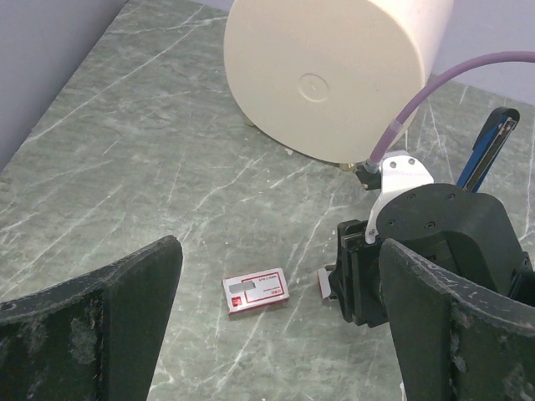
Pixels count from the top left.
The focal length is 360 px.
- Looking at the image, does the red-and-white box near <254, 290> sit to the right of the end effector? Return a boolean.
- False
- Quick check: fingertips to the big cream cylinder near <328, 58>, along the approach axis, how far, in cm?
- Roughly 26.3 centimeters ahead of the tips.
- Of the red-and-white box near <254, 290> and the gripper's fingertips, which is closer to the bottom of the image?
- The red-and-white box near <254, 290> is nearer the bottom of the image than the gripper's fingertips.
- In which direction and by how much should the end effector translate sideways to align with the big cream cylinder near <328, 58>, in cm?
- About 3.8 centimeters to the right, I think.
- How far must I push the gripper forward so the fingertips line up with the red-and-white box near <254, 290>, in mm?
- The red-and-white box near <254, 290> is 95 millimeters ahead.
